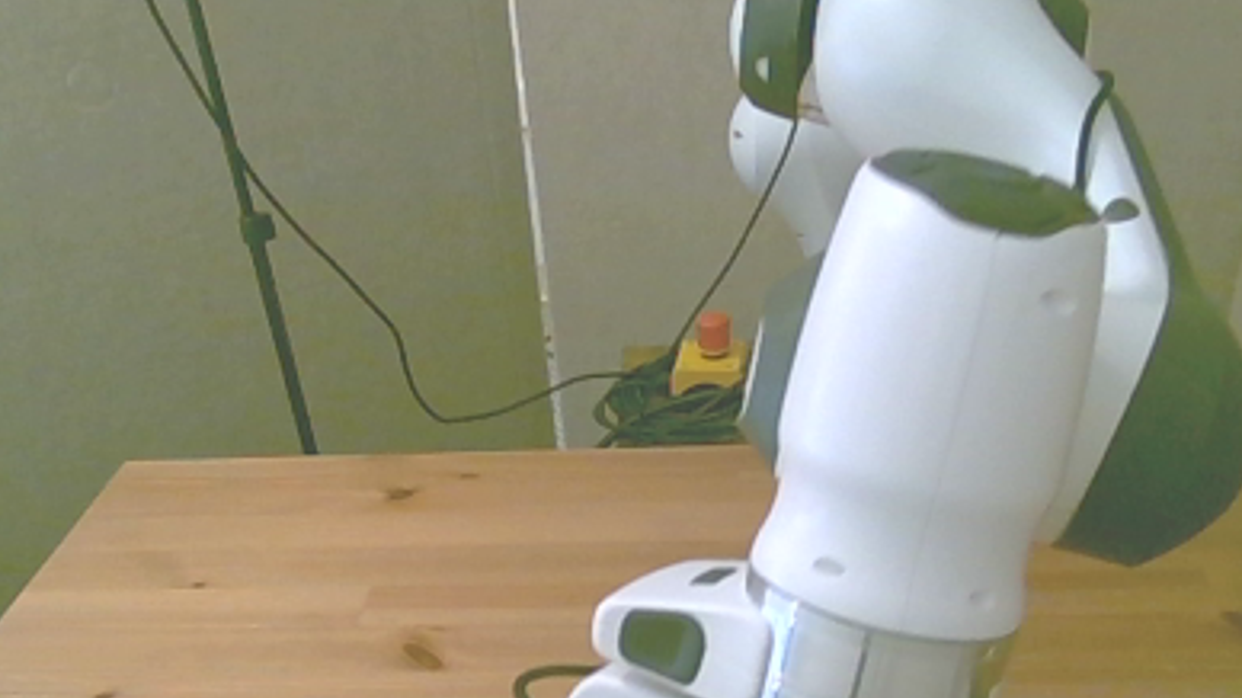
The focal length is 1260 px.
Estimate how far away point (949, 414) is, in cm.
34.3
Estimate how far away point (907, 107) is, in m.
0.570
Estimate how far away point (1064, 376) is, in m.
0.348
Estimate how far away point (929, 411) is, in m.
0.343
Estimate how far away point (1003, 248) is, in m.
0.336
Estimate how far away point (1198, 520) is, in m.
0.441
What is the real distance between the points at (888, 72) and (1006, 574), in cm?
29.5
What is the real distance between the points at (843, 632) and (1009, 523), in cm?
5.7
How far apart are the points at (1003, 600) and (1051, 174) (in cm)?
25.4
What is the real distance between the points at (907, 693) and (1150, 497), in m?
0.127
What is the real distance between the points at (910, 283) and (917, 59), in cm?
26.4
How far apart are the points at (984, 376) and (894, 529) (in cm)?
5.0
